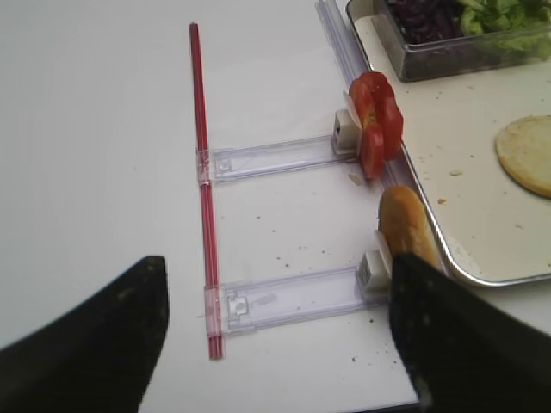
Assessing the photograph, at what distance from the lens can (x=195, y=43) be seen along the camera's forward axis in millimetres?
510

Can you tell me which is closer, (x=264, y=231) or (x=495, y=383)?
(x=495, y=383)

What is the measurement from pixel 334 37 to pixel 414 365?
1.498 feet

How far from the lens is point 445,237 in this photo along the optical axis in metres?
0.354

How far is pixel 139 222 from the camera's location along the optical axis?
1.246ft

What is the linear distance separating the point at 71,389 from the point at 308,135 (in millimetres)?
371

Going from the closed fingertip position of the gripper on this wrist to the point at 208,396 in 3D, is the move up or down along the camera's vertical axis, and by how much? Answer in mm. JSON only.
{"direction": "down", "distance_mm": 120}

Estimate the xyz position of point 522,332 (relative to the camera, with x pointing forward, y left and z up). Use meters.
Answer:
(0.075, -0.044, -0.026)

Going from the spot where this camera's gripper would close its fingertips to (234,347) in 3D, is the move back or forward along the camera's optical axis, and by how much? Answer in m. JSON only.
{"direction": "forward", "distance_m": 0.196}

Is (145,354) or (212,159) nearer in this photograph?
(145,354)

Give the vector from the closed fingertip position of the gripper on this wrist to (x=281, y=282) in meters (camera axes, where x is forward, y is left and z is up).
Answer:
(0.221, -0.003, -0.050)

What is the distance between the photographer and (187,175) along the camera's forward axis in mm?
404

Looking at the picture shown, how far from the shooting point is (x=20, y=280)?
35.6 cm

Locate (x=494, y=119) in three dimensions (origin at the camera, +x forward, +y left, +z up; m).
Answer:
(0.418, -0.215, 0.066)

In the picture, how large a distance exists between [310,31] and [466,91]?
192 mm

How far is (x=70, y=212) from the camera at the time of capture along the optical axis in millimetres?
390

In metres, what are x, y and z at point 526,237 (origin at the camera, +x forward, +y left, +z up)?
(0.349, -0.205, -0.042)

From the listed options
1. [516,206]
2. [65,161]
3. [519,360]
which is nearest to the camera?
[519,360]

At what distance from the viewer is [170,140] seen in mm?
430

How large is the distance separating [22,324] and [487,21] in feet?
1.702

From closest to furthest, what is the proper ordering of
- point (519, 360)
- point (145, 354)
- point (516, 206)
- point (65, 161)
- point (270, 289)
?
1. point (519, 360)
2. point (145, 354)
3. point (270, 289)
4. point (516, 206)
5. point (65, 161)

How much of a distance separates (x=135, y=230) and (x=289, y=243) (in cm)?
13.8

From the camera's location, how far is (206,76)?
1.568ft

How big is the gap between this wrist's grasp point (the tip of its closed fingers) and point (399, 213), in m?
0.171

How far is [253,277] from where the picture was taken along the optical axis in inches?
13.61

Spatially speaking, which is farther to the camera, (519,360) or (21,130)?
(21,130)

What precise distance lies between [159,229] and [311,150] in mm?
161
